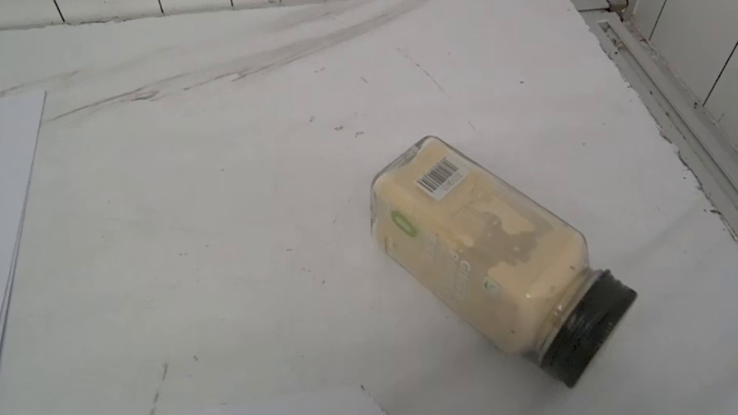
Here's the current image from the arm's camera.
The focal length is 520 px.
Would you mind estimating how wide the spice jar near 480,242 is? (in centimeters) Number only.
5.3

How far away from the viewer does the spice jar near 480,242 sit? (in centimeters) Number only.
19.9

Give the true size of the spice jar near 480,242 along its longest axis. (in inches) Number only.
4.1

